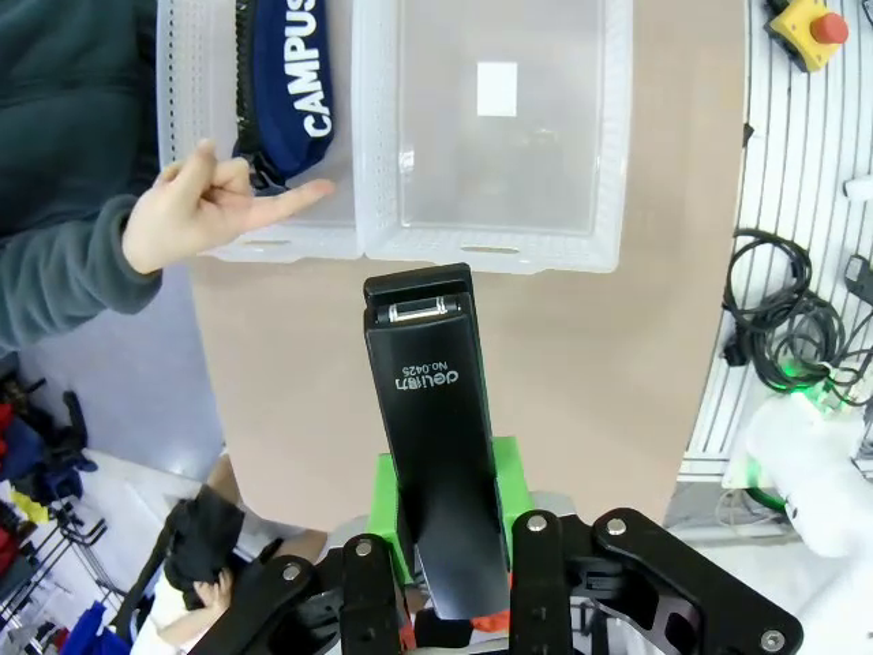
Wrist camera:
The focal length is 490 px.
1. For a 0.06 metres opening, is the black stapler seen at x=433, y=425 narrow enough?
Yes
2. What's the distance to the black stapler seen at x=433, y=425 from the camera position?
Approx. 0.131 metres
